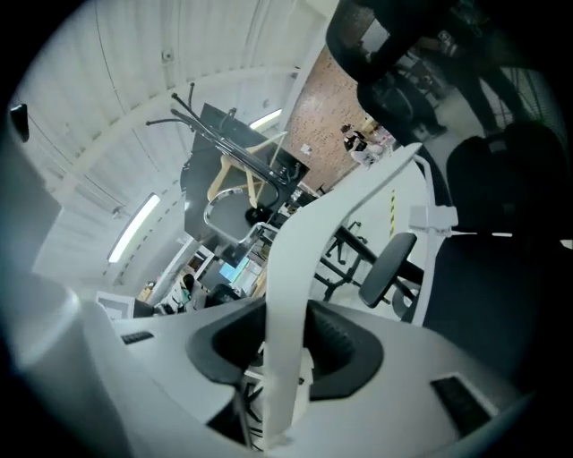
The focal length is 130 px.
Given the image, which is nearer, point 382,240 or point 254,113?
point 382,240

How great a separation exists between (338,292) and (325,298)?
6.34 inches

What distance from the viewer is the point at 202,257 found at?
7.627 feet

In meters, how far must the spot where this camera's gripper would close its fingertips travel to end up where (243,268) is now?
1.602

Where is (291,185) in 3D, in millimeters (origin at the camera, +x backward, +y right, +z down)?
(-495, 23, -152)

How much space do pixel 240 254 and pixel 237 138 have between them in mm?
902

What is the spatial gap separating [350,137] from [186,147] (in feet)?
10.945

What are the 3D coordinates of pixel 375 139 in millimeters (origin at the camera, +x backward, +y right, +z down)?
(-2364, 1986, -1901)

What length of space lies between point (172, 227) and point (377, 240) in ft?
11.833

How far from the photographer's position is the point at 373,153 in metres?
2.512

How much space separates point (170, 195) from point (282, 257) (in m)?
3.162

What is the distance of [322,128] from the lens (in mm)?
3156

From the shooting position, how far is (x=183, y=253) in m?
1.820

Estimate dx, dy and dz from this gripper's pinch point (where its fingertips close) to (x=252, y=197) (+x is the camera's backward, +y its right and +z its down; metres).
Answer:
(-0.384, -0.117, -0.161)

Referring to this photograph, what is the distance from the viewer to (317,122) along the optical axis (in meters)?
3.088

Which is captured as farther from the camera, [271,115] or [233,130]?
[271,115]

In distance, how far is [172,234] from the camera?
2.434 m

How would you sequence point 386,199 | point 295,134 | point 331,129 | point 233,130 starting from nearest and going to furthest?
point 233,130
point 386,199
point 331,129
point 295,134

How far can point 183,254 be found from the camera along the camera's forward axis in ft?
6.133

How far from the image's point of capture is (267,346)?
80mm

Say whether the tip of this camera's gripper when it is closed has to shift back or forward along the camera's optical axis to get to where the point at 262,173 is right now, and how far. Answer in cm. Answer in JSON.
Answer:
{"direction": "forward", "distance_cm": 37.5}

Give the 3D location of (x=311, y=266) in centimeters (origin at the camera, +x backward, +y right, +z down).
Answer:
(-9.2, 1.8, 2.8)

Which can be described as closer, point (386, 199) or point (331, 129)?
point (386, 199)

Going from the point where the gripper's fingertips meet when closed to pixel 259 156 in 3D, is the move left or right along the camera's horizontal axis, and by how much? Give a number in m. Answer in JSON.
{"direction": "left", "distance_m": 0.112}

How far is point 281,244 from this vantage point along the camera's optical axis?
0.097 meters

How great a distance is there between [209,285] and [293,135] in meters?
4.393

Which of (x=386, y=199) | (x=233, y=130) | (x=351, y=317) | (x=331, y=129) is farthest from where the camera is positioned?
(x=331, y=129)
